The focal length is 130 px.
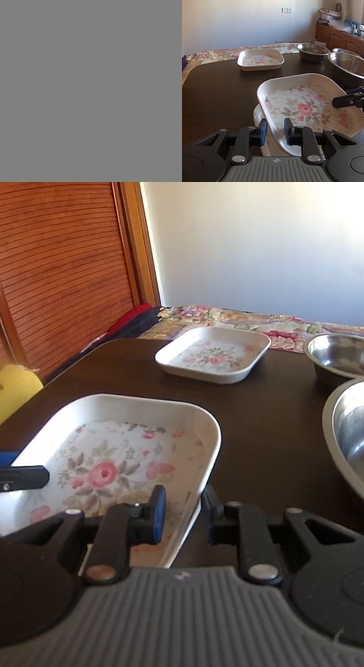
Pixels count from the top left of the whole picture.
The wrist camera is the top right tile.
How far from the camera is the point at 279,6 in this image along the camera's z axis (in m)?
1.646

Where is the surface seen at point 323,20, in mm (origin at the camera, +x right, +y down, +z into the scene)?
(796, -1145, 1738)

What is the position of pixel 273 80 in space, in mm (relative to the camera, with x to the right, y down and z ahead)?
(2, -17, 198)

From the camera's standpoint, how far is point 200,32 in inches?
61.83

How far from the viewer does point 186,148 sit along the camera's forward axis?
0.201 feet

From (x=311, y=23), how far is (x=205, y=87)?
2137 millimetres

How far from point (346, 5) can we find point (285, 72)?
197.5 centimetres

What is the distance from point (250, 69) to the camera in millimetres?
351

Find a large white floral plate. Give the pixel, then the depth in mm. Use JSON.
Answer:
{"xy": [306, 107], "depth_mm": 186}

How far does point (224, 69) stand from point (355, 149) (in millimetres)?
380

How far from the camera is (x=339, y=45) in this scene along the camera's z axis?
1499mm

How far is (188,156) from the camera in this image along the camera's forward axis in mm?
54

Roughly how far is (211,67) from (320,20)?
2.052m

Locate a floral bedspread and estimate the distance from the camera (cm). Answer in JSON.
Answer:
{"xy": [216, 55], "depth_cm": 113.4}

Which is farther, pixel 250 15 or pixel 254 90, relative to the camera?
pixel 250 15

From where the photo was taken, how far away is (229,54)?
1161 mm

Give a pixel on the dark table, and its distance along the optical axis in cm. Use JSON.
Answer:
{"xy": [216, 84], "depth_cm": 30.6}

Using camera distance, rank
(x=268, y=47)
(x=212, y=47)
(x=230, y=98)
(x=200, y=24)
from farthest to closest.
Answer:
1. (x=212, y=47)
2. (x=200, y=24)
3. (x=268, y=47)
4. (x=230, y=98)

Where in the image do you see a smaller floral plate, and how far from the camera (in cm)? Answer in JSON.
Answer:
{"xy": [260, 59], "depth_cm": 41.1}

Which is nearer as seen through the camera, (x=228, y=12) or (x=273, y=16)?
(x=228, y=12)

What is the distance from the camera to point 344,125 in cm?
16.1
